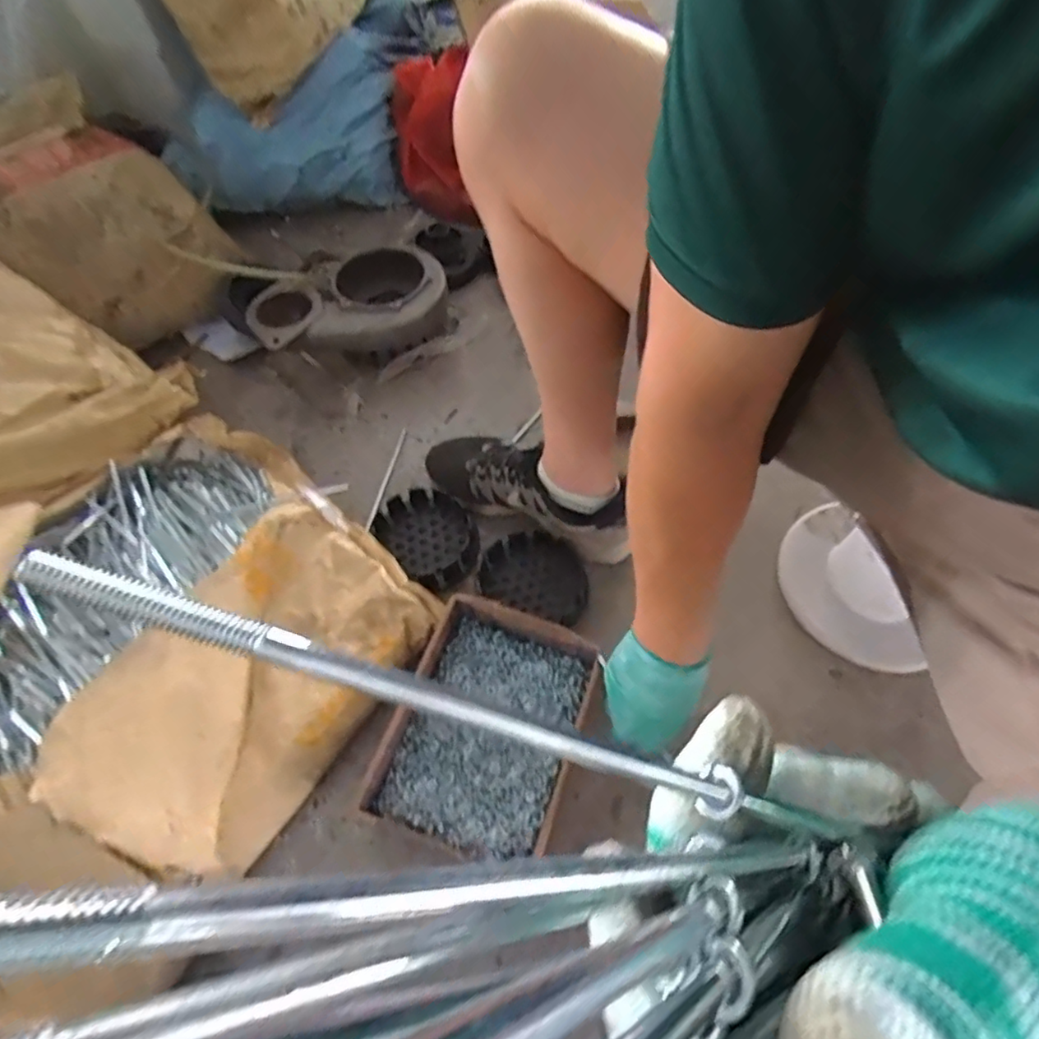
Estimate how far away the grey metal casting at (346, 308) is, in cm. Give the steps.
Edges: (259, 344), (447, 278)
True span ≈ 30.2 cm
Span in pixels = √((447 − 259)² + (344 − 278)²) = 199 px
Focal length ≈ 590 px
Distance = focal length × true span / span in pixels = 590 × 30.2 / 199 = 89.5 cm
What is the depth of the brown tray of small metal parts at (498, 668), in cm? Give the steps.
Edges: (531, 616), (445, 848)
True span ≈ 25.3 cm
Span in pixels = √((531 − 445)² + (848 − 616)²) = 247 px
Distance = focal length × true span / span in pixels = 590 × 25.3 / 247 = 60.4 cm
